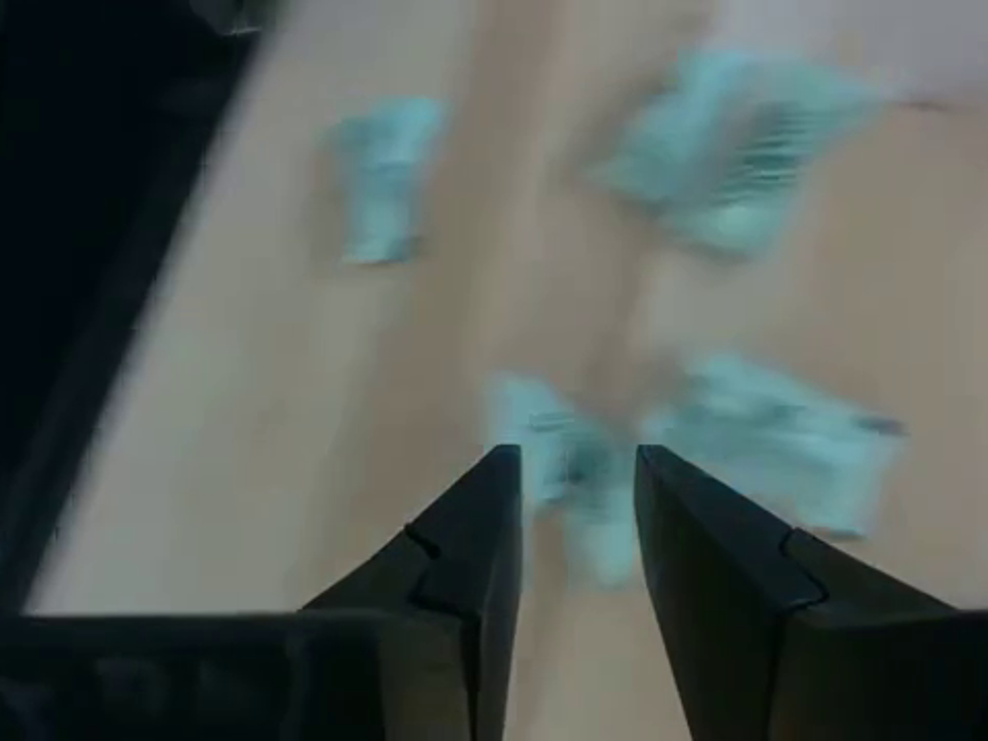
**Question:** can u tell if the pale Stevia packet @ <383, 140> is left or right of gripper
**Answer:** Left

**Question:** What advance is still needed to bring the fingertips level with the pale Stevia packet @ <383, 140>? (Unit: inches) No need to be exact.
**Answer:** 4 inches

